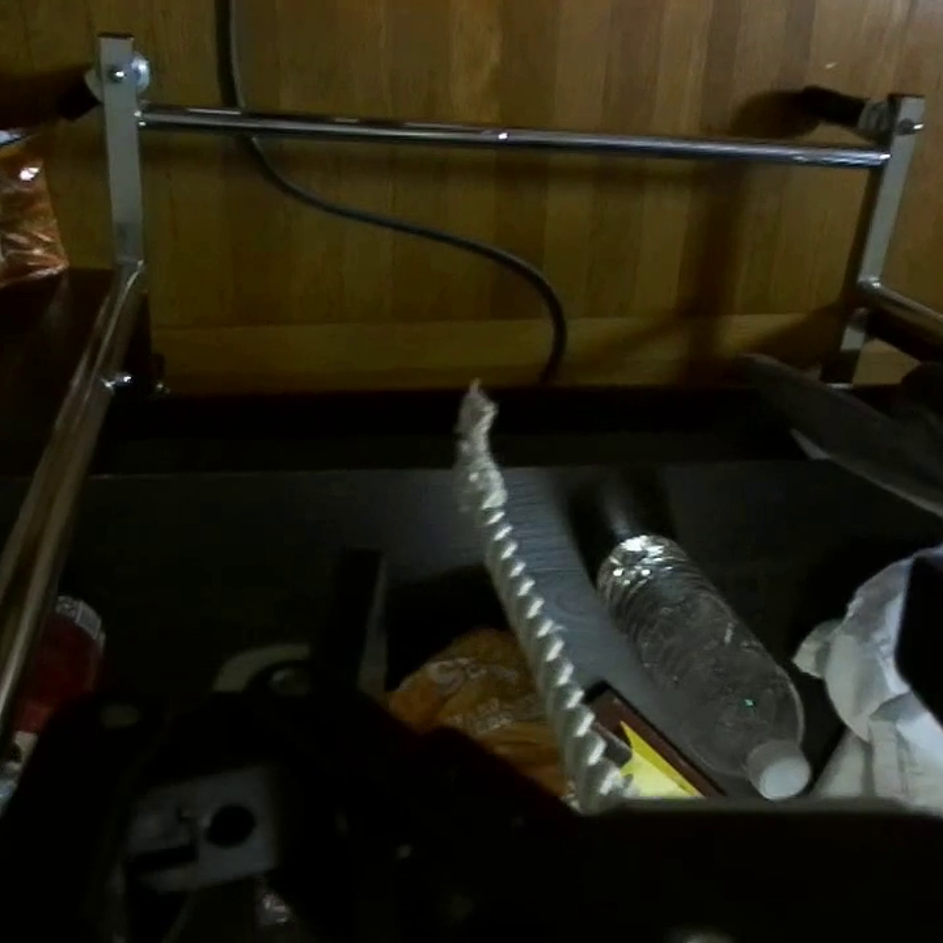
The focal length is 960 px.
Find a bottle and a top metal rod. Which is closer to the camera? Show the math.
Bottle: pixel (705, 659), depth ≈ 51.2 cm
Top metal rod: pixel (164, 115), depth ≈ 78.1 cm
Depths: 51.2 < 78.1
Closer: bottle
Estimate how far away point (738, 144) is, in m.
0.923
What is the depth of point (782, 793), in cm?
46.1
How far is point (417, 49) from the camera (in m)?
0.869
